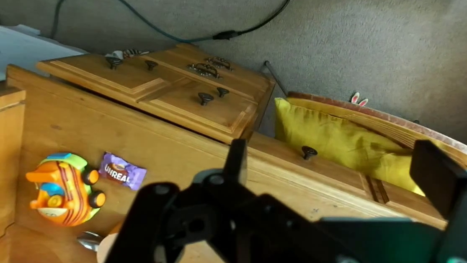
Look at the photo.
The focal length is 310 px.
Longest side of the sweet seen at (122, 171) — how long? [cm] Around 7.2 cm long.
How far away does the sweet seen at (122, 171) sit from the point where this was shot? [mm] It's roughly 495 mm from the lens.
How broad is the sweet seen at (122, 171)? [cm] Close to 3.5 cm.
